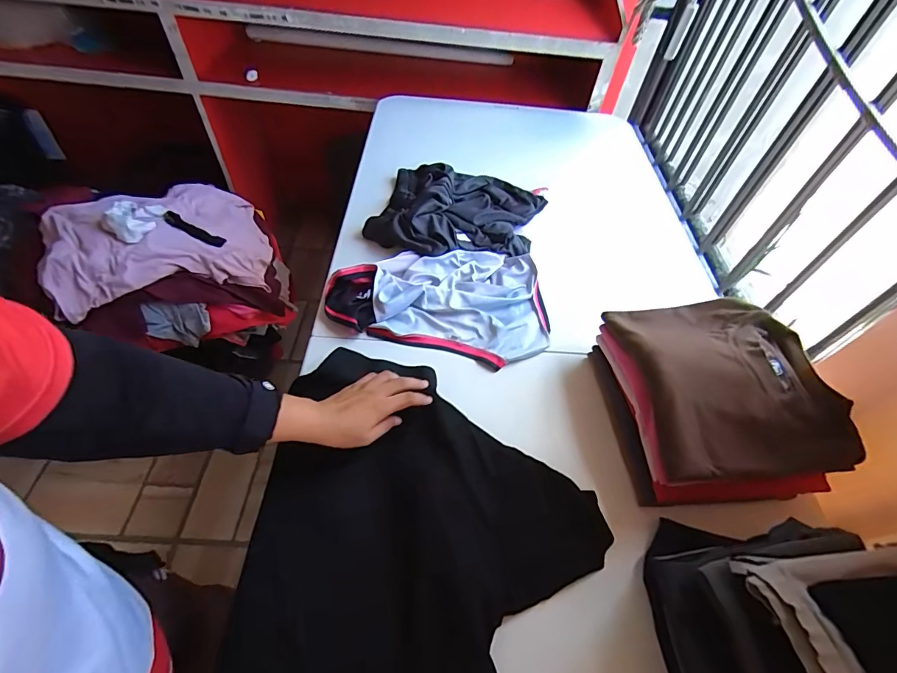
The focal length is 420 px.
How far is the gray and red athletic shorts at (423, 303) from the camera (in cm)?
73.9
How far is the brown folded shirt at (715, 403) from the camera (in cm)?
56.6
